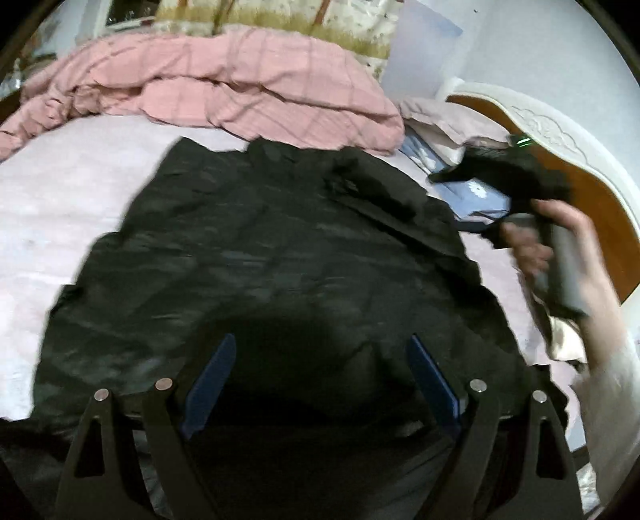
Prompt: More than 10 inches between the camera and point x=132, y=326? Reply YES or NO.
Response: NO

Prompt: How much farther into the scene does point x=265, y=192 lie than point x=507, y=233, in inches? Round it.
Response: 4 inches

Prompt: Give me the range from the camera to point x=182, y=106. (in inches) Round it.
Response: 16 inches

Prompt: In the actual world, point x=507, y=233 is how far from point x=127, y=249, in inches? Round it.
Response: 15 inches

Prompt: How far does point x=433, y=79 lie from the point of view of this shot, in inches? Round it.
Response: 39 inches

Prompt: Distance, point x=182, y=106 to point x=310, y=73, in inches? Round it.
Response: 12 inches

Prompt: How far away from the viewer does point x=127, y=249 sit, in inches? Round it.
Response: 7 inches

